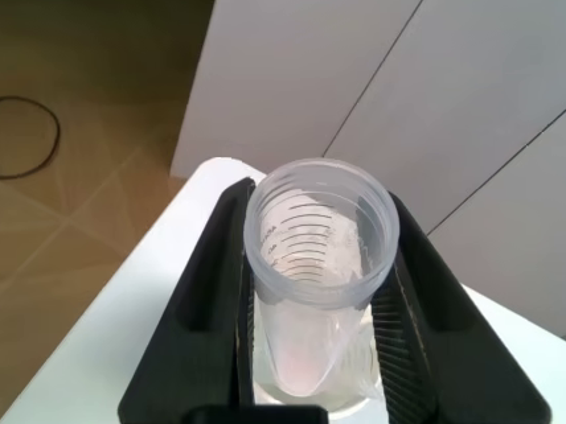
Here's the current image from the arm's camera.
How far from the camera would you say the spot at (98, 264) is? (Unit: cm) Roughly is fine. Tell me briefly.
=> Its depth is about 103cm.
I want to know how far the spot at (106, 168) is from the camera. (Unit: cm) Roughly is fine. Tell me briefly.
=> The camera is 122cm from the spot at (106, 168).
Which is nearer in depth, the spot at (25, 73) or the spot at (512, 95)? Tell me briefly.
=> The spot at (512, 95), by the look of it.
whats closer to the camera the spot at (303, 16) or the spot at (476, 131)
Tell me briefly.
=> Should be the spot at (303, 16).
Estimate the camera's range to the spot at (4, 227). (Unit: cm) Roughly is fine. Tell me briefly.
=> Somewhere near 100cm.
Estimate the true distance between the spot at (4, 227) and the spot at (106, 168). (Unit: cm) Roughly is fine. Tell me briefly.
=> About 32cm.
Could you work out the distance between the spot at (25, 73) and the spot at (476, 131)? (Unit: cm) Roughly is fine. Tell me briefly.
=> ~134cm
